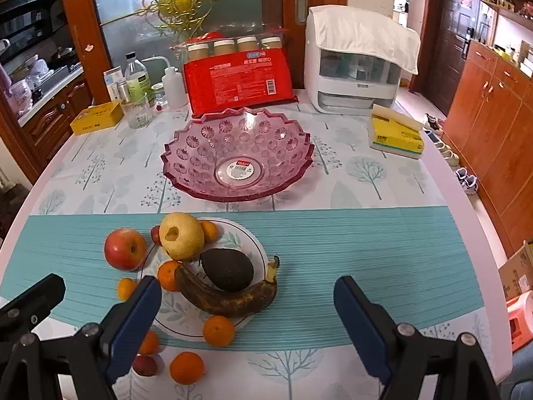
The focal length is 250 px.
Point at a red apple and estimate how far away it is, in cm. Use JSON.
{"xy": [124, 248], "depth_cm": 32.7}
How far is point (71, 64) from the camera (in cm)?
139.6
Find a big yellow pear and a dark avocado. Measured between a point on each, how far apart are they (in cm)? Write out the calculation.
Big yellow pear: pixel (181, 236), depth ≈ 33.2 cm
Dark avocado: pixel (228, 270), depth ≈ 30.9 cm
Offset in the image plane ≈ 7.9 cm
Depth offset = 33.2 - 30.9 = 2.3 cm
Total distance = √(offset in the image plane² + depth offset²) = √(7.9² + 2.3²) = 8.2 cm
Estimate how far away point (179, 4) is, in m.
0.53
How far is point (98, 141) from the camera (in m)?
0.62
